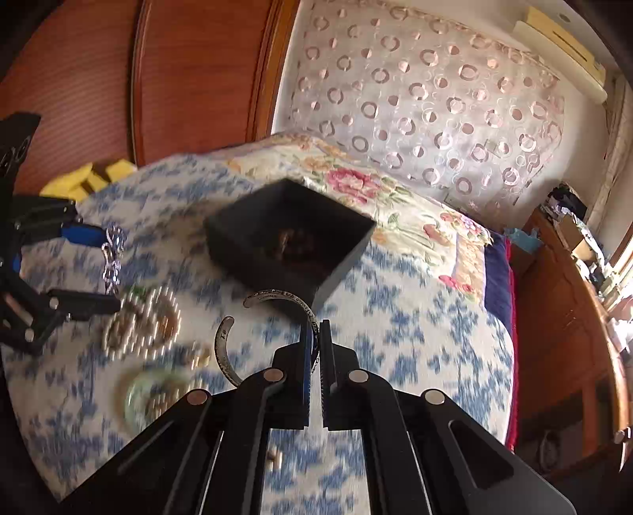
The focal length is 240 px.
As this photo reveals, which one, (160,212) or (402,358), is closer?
(402,358)

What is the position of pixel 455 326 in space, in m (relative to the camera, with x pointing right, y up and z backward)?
(0.168, -0.071, -0.251)

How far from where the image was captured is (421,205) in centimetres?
111.5

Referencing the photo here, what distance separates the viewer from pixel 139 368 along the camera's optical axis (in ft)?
0.498

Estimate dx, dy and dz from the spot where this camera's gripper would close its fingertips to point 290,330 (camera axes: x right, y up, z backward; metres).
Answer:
(-0.023, -0.020, -0.084)

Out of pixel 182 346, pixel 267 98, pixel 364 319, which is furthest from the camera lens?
pixel 267 98

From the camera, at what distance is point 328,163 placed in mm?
1218

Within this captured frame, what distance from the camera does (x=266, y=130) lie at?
2.081 m

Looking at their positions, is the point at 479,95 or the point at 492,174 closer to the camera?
the point at 479,95

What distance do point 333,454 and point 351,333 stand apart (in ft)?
0.369

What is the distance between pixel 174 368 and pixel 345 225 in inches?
8.87

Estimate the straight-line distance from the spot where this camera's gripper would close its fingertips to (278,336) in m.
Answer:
0.087

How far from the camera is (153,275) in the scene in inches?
8.56

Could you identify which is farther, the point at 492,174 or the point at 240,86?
the point at 492,174

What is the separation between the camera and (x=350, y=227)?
0.882 feet

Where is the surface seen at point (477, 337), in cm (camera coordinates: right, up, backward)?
(20.1, -8.7, -24.4)

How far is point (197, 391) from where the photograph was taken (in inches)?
2.64

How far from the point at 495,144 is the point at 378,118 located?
3.180 ft

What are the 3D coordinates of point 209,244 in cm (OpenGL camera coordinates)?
(-10.6, 2.3, -22.7)

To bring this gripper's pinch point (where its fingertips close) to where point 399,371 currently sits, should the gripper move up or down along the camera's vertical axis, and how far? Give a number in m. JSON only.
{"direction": "down", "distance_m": 0.060}

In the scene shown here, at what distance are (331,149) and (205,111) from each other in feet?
2.454

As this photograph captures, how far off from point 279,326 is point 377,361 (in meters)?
0.095

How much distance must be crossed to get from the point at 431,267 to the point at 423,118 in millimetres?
1425

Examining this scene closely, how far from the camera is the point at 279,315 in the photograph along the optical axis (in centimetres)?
22.0

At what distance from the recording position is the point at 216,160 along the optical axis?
2.799 feet

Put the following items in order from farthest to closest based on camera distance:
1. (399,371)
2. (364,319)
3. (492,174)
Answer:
(492,174) > (364,319) > (399,371)

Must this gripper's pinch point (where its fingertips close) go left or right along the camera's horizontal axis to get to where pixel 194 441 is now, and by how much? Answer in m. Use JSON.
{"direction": "left", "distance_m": 0.034}
